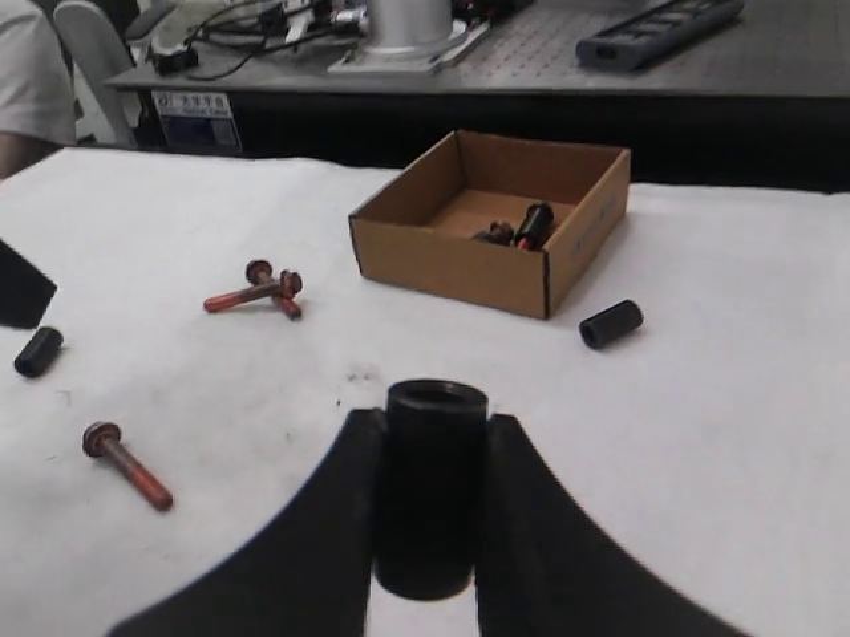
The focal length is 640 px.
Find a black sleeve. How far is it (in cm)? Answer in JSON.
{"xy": [433, 510], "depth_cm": 10.4}
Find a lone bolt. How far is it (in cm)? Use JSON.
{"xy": [126, 465], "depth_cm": 33.7}
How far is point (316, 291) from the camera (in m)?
0.466
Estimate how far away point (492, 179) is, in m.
0.549
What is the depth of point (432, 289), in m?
0.442
